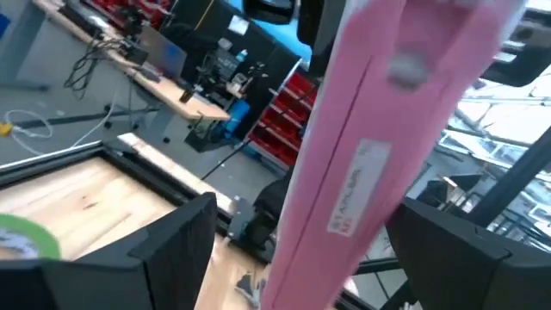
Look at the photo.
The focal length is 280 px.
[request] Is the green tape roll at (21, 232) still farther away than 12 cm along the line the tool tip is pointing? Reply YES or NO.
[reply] YES.
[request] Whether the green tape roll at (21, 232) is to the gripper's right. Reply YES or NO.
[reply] NO.
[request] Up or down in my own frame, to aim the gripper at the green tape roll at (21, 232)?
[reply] Down.
